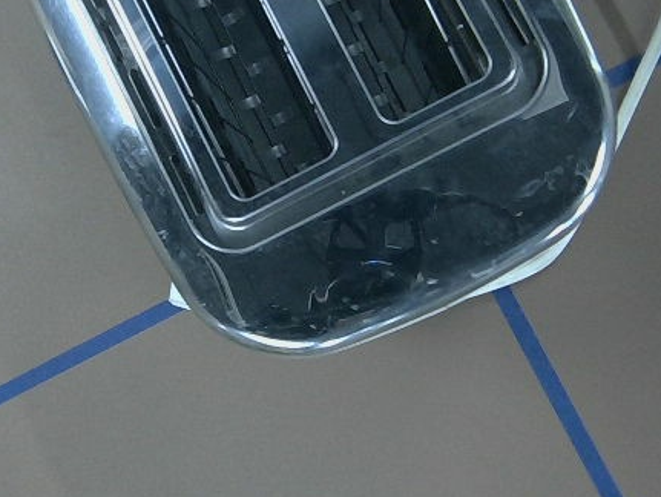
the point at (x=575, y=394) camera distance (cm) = 40.0
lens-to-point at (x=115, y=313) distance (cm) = 41.9
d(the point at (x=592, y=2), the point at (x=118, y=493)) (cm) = 38.9
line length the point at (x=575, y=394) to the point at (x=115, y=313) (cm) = 26.4
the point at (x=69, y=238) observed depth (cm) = 42.0
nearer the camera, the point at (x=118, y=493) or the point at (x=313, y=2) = point at (x=313, y=2)
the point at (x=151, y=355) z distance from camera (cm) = 41.7
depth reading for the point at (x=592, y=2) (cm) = 39.8
